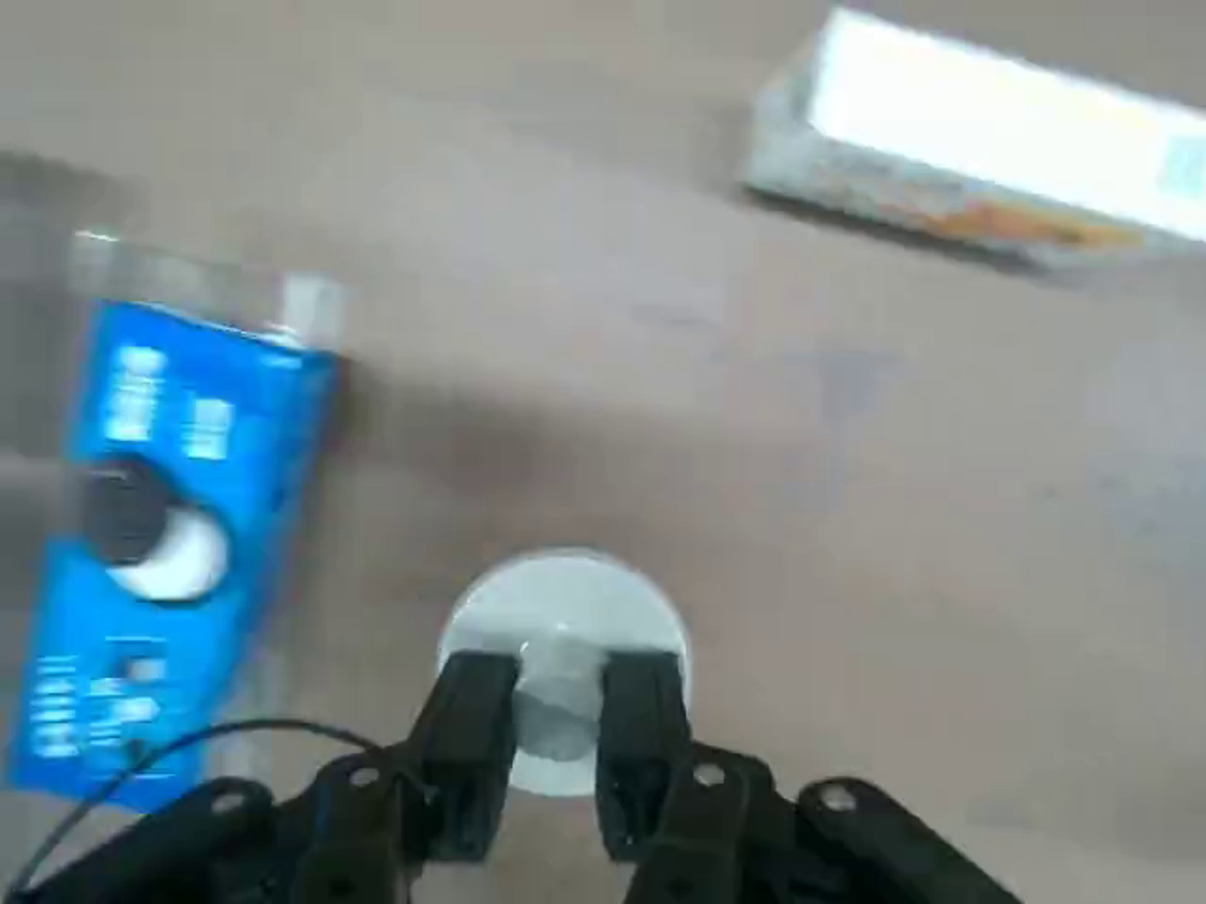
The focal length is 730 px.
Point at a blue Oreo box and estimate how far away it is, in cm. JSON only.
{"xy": [198, 419], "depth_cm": 23.9}
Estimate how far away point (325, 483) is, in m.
0.329
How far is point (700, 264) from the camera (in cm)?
32.9
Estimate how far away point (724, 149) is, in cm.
32.2
